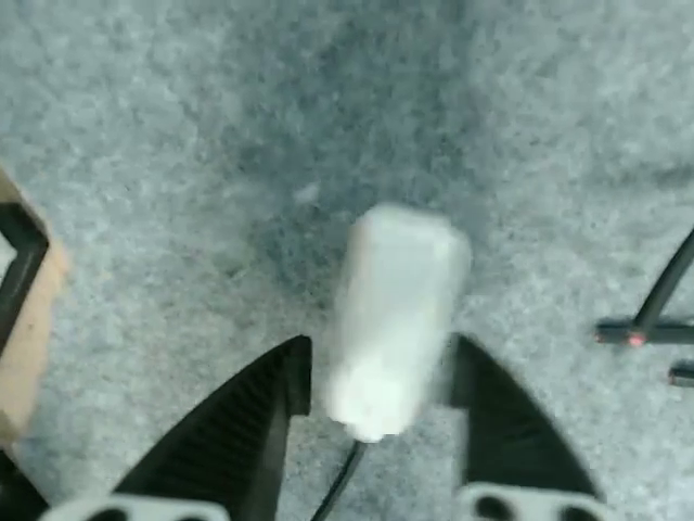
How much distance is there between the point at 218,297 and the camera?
0.130m

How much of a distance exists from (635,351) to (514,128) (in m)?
0.071

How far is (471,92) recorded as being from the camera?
0.393ft

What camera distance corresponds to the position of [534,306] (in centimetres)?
13.3

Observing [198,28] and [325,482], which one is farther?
[325,482]

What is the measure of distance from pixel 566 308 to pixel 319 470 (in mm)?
84

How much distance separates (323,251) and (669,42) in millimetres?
99

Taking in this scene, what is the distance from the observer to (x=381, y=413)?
113 mm

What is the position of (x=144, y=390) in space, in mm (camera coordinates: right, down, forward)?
(-59, 36, 136)

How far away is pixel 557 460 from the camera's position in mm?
85

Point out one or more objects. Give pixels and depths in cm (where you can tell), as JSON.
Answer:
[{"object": "grey carpet", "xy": [164, 130], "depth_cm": 12.1}, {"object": "white cable-end block", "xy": [396, 315]}, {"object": "tan board", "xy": [30, 334], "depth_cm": 13.2}]

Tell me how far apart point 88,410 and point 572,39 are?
15.9cm

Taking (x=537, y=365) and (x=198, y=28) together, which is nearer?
(x=198, y=28)

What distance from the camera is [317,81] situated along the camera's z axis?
119 millimetres

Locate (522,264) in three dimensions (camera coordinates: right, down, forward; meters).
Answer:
(0.043, 0.001, 0.130)

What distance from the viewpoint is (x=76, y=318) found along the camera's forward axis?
13.0 cm

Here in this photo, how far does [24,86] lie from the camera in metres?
0.118
